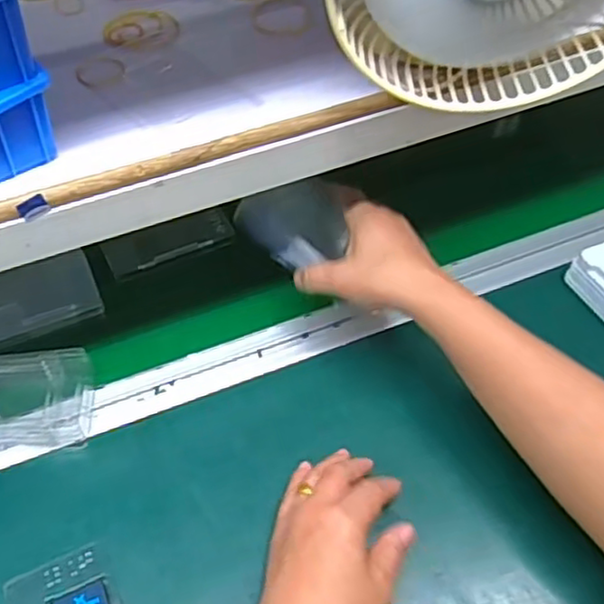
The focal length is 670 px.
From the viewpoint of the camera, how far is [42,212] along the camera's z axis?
1.311 ft

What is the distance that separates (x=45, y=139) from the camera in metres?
0.393

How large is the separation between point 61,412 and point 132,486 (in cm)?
8.7

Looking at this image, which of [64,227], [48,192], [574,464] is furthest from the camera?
[574,464]

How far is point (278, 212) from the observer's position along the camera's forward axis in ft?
2.035

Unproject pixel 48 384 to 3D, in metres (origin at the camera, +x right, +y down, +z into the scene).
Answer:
(-0.217, 0.070, 0.552)

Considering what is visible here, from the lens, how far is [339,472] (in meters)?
0.497

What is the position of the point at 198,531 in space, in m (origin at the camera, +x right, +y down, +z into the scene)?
(-0.078, 0.164, 0.497)

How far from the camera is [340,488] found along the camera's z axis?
479 millimetres

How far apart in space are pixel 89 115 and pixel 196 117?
2.97 inches

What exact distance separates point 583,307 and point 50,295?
0.494 m

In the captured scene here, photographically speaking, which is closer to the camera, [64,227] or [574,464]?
[64,227]

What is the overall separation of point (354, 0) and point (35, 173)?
23.1cm

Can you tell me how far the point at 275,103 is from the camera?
0.449m

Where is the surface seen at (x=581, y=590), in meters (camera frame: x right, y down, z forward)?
(0.175, 0.184, 0.492)

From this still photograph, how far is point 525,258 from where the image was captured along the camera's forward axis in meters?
0.802

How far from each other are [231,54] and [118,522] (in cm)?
36.0

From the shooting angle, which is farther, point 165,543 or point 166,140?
point 165,543

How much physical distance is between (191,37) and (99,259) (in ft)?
0.805

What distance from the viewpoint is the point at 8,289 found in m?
0.599

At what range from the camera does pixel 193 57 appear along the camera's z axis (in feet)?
1.579

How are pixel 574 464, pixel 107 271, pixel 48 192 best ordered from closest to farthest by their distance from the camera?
pixel 48 192, pixel 574 464, pixel 107 271
